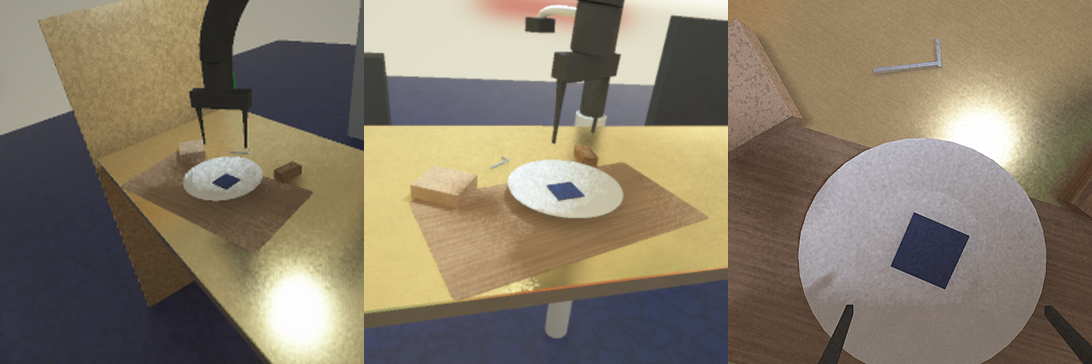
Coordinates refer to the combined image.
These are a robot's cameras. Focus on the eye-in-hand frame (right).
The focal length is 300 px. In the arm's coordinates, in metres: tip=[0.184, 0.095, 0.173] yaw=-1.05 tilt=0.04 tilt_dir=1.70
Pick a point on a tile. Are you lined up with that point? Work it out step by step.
Tile: at (930, 250)
Going straight down, the gripper lands at: (938, 248)
Error right in the picture ≈ -0.007 m
Error up in the picture ≈ -0.003 m
Picture right, in the arm's axes = (cos(yaw), sin(yaw)) = (cos(-1.05), sin(-1.05)) = (0.498, -0.867)
Picture up, in the arm's axes = (-sin(yaw), cos(yaw)) = (0.867, 0.498)
Move = error right × picture right + error up × picture up = -0.007 × (0.498, -0.867) + (-0.003) × (0.867, 0.498) = (-0.006, 0.005) m
New position = tip + move = (0.184, 0.095) + (-0.006, 0.005) = (0.178, 0.100) m
Length of the move = √((-0.006)² + 0.005²) = 0.008 m
Lined up (within 0.02 m)? 0.008 < 0.02, so yes
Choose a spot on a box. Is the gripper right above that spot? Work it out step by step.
Box: at (754, 93)
Going straight down, the gripper lands at: (938, 248)
Error right in the picture ≈ -0.154 m
Error up in the picture ≈ 0.133 m
Picture right, in the arm's axes = (cos(yaw), sin(yaw)) = (cos(-1.05), sin(-1.05)) = (0.498, -0.867)
Picture up, in the arm's axes = (-sin(yaw), cos(yaw)) = (0.867, 0.498)
Move = error right × picture right + error up × picture up = -0.154 × (0.498, -0.867) + 0.133 × (0.867, 0.498) = (0.039, 0.200) m
New position = tip + move = (0.184, 0.095) + (0.039, 0.200) = (0.223, 0.295) m
Length of the move = √(0.039² + 0.200²) = 0.204 m
Lined up (within 0.02 m)? 0.204 ≥ 0.02, so no
